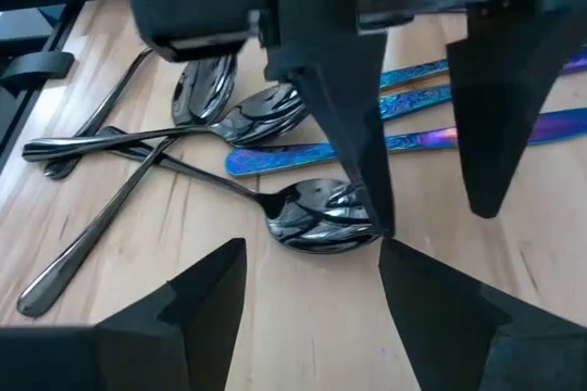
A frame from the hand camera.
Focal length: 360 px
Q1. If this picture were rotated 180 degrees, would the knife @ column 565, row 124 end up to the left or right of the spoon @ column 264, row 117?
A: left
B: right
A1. A: left

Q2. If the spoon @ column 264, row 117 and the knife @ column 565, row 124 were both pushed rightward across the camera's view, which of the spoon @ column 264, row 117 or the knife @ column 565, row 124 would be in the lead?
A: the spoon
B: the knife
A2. B: the knife

